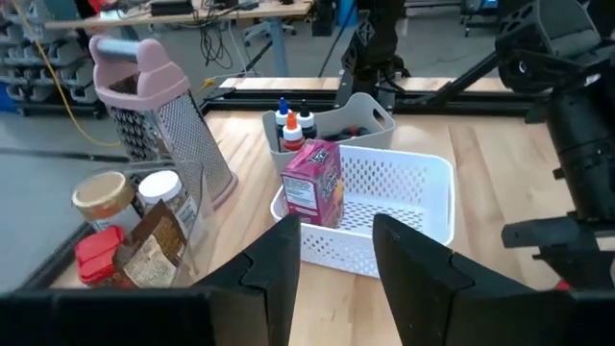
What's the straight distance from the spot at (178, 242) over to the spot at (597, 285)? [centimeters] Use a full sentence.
The spot at (178, 242) and the spot at (597, 285) sit about 38.2 centimeters from each other.
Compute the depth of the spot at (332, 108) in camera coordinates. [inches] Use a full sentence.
The spot at (332, 108) appears at a camera distance of 26.1 inches.
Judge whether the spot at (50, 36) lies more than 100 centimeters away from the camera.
Yes.
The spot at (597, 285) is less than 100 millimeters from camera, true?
No.
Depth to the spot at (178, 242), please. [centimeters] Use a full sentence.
From the lens, the spot at (178, 242) is about 34.3 centimeters away.
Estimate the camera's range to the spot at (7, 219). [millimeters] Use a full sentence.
The camera sees the spot at (7, 219) at a depth of 1784 millimeters.
